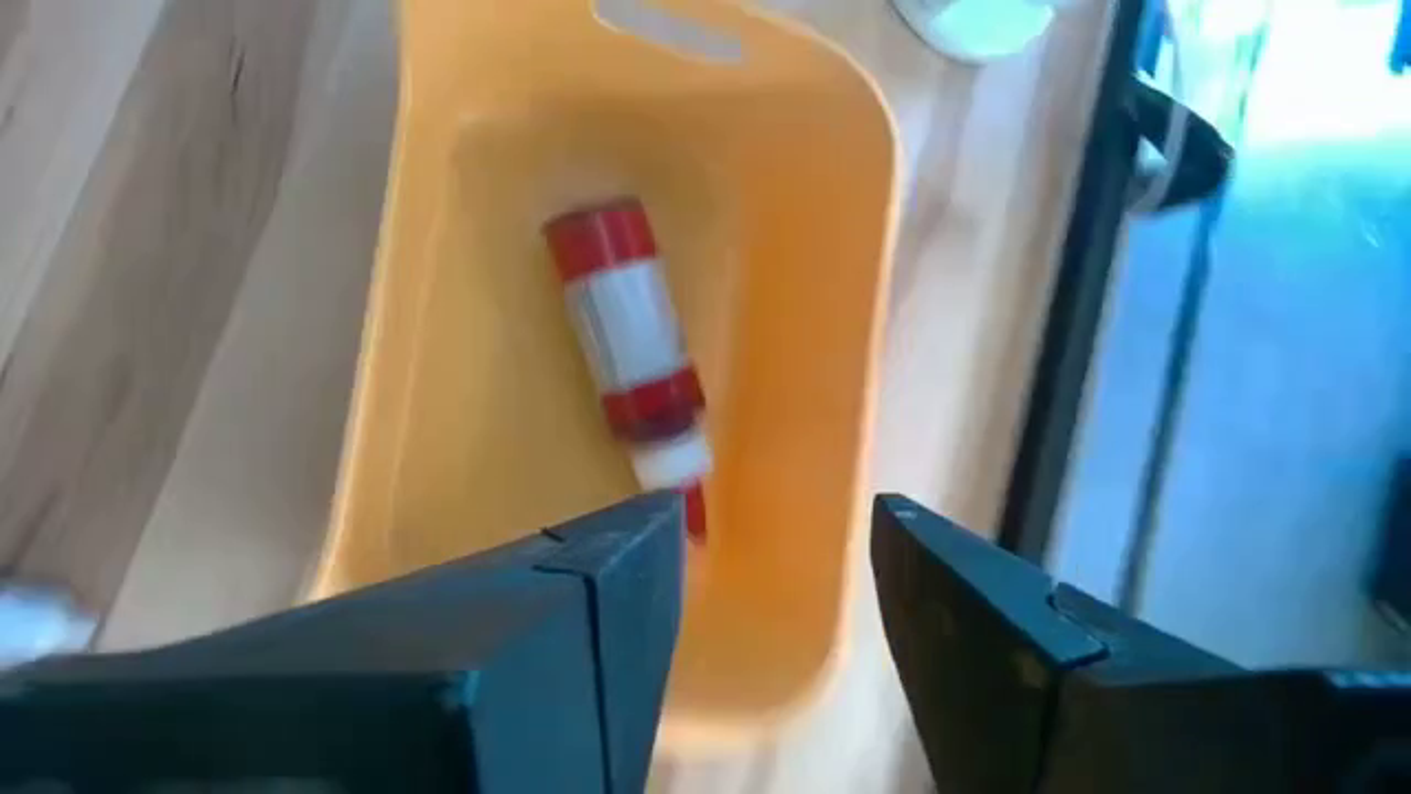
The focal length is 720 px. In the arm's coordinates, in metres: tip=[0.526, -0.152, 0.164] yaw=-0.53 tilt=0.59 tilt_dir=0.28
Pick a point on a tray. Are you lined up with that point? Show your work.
Tray: pixel (827, 265)
Spot straight below the gripper: (561, 471)
Error right in the picture ≈ 0.076 m
Error up in the picture ≈ 0.070 m
Picture right, in the arm's axes = (cos(yaw), sin(yaw)) = (cos(-0.53), sin(-0.53)) = (0.863, -0.506)
Picture up, in the arm's axes = (-sin(yaw), cos(yaw)) = (0.506, 0.863)
Move = error right * picture right + error up * picture up = 0.076 * (0.863, -0.506) + 0.070 * (0.506, 0.863) = (0.101, 0.022) m
Target = tip + move = (0.526, -0.152) + (0.101, 0.022) = (0.627, -0.130) m
Distance to move = sqrt(0.101^2 + 0.022^2) = 0.103 m
Lined up (within 0.02 m)? 0.103 >= 0.02, so no
